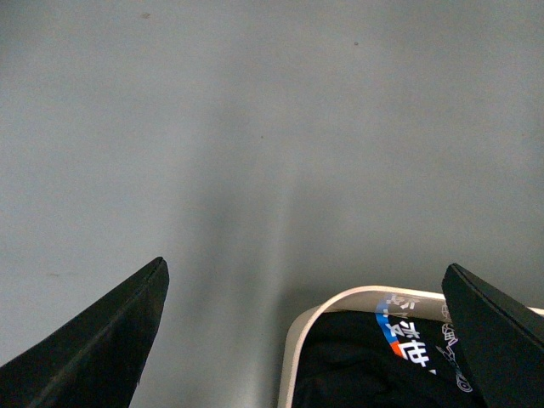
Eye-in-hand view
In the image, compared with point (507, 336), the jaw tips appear higher.
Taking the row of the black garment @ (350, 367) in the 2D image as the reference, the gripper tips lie above it.
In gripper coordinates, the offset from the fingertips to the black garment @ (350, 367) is 3 inches right, 9 inches down and 5 inches forward.
